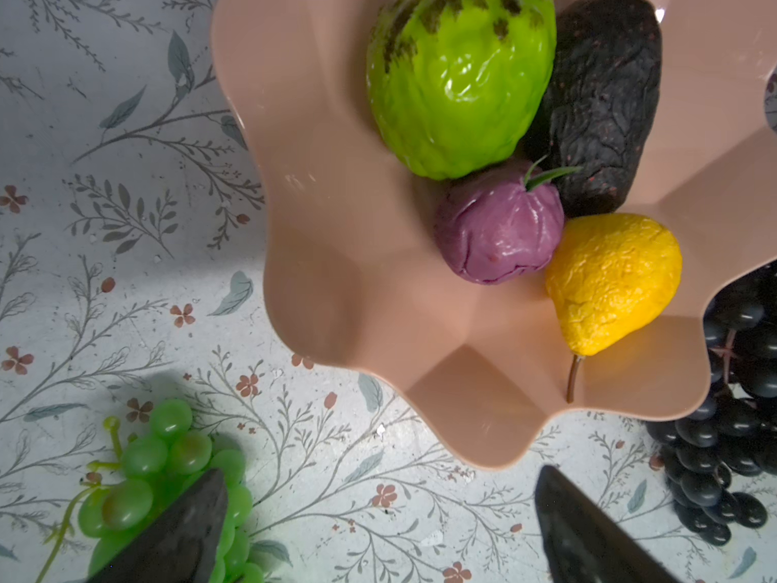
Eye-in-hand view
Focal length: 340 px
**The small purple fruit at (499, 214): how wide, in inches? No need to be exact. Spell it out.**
Two inches

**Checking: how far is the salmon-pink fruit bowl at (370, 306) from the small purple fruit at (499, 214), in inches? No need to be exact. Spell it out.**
Three inches

